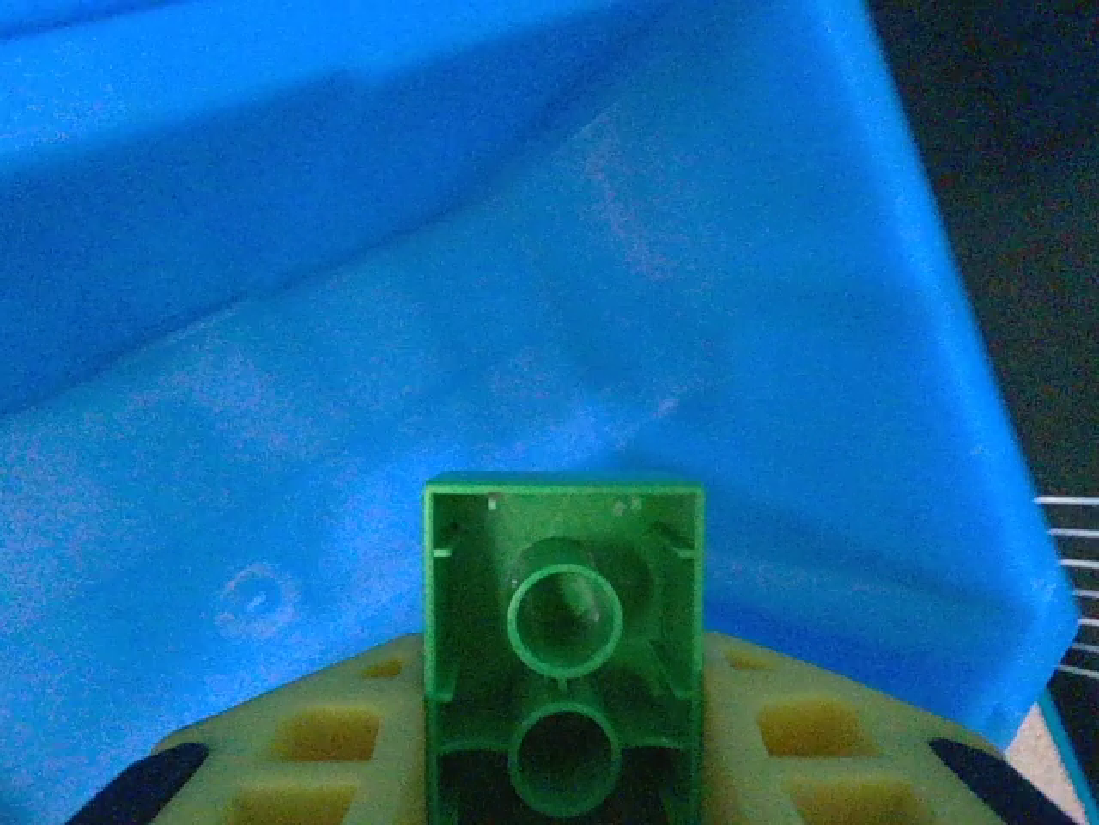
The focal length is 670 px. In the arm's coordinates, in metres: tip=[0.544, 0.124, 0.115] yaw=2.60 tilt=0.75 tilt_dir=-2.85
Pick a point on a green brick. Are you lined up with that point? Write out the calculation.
Green brick: at (564, 647)
Spot straight below the gripper: (366, 576)
Offset right in the image: about -0.009 m, ignoring height (the point only appears right of the landing spot because of the viewpoint)
Offset up in the image: about 0.007 m, ignoring height (the point only appears below the landing spot because of the viewpoint)
Image right, in the arm's axes = (cos(yaw), sin(yaw)) = (cos(2.60), sin(2.60)) = (-0.857, 0.516)
Image up, in the arm's axes = (-sin(yaw), cos(yaw)) = (-0.516, -0.857)
Move = offset right * image right + offset up * image up = -0.009 * (-0.857, 0.516) + 0.007 * (-0.516, -0.857) = (0.004, -0.011) m
Target = tip + move = (0.544, 0.124) + (0.004, -0.011) = (0.548, 0.113) m
Distance to move = sqrt(0.004^2 + (-0.011)^2) = 0.012 m
Lined up (within 0.02 m)? 0.012 < 0.02, so yes
